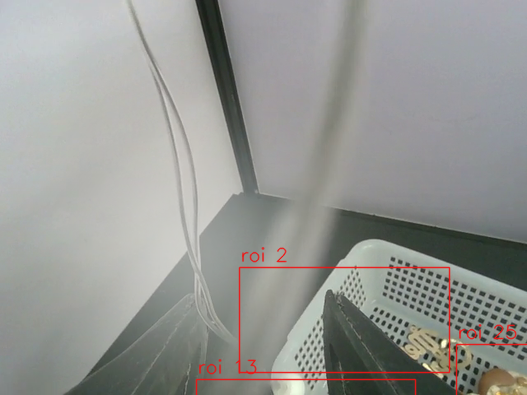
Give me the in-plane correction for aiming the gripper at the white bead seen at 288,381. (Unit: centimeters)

right by 2.4 centimeters and down by 27.4 centimeters

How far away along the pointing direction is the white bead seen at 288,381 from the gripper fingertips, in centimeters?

16.8 centimeters

